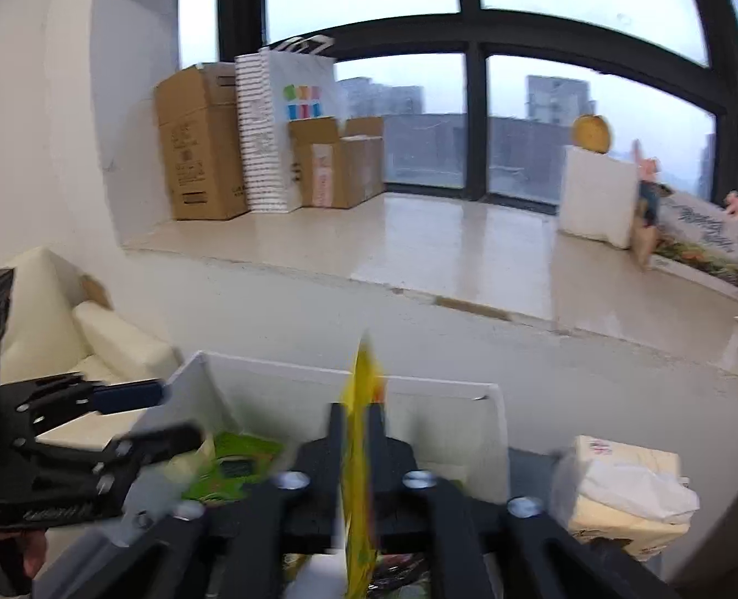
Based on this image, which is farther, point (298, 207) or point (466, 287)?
point (298, 207)

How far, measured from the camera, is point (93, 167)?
578 mm

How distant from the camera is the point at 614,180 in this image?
491mm

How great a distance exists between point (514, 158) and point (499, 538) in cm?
88.6

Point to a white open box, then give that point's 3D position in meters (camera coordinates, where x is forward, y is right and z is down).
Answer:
(440,384), at (0.268, 0.059, 0.069)

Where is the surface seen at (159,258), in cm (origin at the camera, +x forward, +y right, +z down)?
(59.1, -42.4, -9.2)

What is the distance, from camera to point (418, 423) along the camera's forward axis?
28.8 centimetres

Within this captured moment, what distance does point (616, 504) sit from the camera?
0.167 m

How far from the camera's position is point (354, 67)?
2.608ft

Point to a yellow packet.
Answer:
[360, 497]

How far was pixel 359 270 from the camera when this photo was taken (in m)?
0.439

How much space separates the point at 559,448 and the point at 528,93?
779 millimetres

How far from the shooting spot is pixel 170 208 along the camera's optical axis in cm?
78.9

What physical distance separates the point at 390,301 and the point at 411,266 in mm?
75

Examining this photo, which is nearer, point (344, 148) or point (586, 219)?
point (586, 219)

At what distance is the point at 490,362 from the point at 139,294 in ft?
2.600

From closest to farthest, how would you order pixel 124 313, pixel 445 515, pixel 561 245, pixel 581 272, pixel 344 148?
pixel 445 515, pixel 581 272, pixel 561 245, pixel 344 148, pixel 124 313

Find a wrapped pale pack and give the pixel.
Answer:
(627,491)

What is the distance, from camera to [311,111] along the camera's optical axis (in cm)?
75.1

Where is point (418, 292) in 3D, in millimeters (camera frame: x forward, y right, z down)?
(384, 56, -8)
